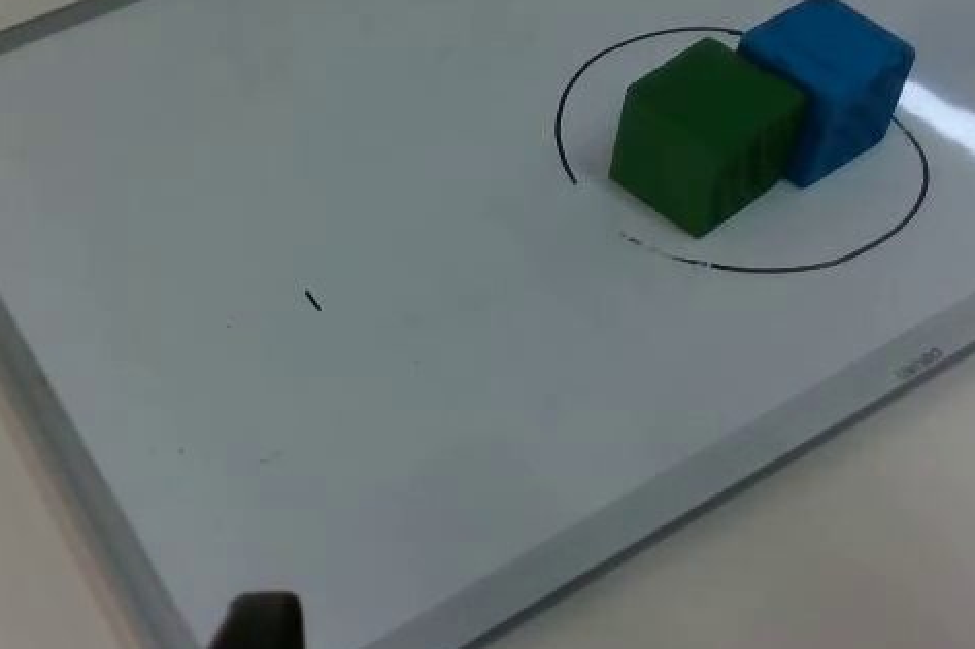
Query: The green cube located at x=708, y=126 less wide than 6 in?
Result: Yes
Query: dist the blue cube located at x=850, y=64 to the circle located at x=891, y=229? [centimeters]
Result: Somewhere around 6.9 cm.
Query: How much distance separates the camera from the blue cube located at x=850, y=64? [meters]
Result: Its depth is about 0.500 m.
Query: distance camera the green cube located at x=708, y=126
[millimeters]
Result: It's about 484 mm away.
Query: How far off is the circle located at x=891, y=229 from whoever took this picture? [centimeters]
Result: It's roughly 51.3 cm from the lens.
